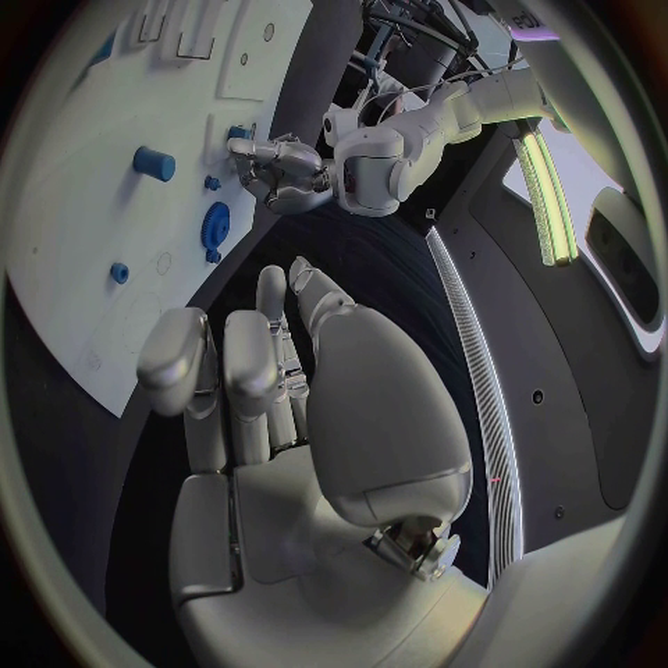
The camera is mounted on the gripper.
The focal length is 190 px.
- The point at <484, 409> is how far from the camera?
- 1.16m
- Which of the two, the point at <220, 146> or the point at <472, 247>, is further from the camera?
- the point at <472, 247>
- Report the point-to-point distance between the point at <458, 267> and the point at <472, 247>.
- 0.28m
- How much more distant from the viewpoint is the point at <458, 267> than the point at <188, 242>?
- 1.76m
- Which is at less depth: the point at <405, 245> or the point at <484, 387>?
- the point at <484, 387>
- How far does the point at <188, 242> sit from the point at <484, 409>?
- 1.83m
- how far away is the point at <484, 387> from the point at <405, 245>
- 1.51m
